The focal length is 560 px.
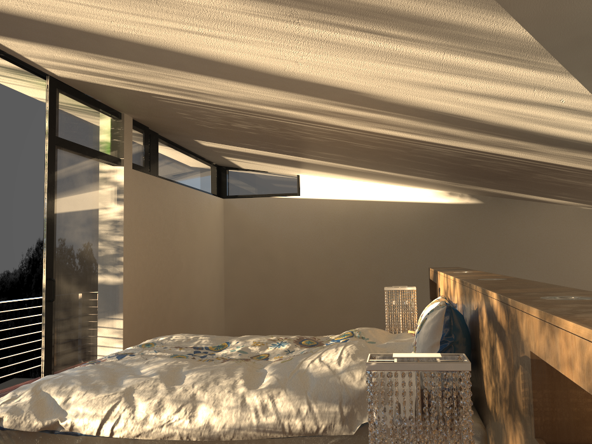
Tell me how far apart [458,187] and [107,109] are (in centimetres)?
426

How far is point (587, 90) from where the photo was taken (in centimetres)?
282

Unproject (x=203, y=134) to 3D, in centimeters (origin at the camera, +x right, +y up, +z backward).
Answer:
(-95, 90, -580)

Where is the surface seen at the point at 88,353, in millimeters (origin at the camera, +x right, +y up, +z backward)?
(-1670, -1059, -4630)

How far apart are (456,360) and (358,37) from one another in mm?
1739

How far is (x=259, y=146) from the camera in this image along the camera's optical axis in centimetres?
606

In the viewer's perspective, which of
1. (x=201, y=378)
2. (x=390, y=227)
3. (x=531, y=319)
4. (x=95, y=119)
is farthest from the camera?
(x=390, y=227)

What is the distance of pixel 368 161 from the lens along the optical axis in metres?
6.00

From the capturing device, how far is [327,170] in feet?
23.6

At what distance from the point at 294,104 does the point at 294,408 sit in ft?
7.82

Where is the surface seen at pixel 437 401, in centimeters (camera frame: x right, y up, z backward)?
(33, -42, -131)

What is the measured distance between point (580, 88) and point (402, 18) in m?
1.15

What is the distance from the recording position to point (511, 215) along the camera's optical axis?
742 cm

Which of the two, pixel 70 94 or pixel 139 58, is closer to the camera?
pixel 139 58

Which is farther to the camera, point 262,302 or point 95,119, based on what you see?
point 262,302

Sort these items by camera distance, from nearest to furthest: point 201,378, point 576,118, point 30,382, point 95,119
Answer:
point 201,378 → point 576,118 → point 95,119 → point 30,382

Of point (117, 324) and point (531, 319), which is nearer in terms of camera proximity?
point (531, 319)

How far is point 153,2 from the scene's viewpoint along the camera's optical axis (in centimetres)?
254

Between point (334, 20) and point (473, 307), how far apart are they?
1.38 meters

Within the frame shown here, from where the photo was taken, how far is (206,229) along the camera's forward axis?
292 inches

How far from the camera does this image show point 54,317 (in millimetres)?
4200

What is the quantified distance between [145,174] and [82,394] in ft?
11.6

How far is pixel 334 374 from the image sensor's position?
2.27m
